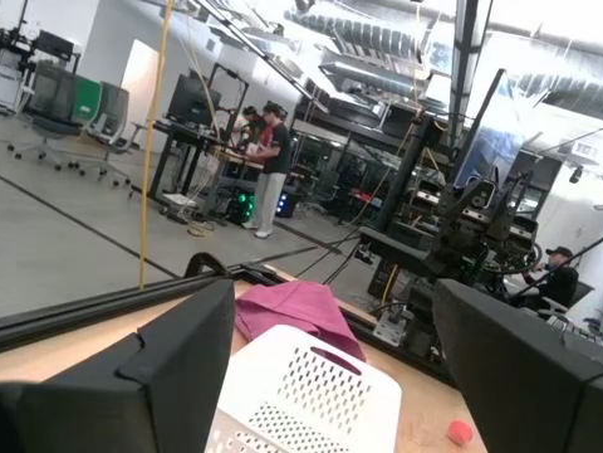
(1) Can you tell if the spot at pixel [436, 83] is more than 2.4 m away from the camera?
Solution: Yes
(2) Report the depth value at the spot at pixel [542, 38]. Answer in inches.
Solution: 142.1 in
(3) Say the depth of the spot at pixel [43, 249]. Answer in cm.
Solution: 238.6 cm
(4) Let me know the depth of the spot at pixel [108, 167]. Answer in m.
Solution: 4.445 m
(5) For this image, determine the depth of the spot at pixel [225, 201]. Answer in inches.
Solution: 175.1 in
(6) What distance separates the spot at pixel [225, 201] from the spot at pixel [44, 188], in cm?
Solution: 169.7 cm
